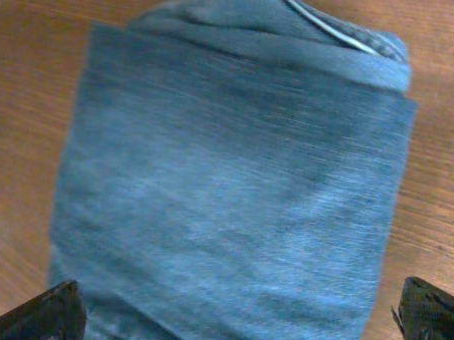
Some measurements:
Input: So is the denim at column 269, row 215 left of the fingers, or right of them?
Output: Right
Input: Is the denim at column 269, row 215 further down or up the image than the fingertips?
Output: Up
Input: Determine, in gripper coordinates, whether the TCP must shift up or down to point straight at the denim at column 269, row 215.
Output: Down
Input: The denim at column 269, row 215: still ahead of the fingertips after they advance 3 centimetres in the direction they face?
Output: Yes
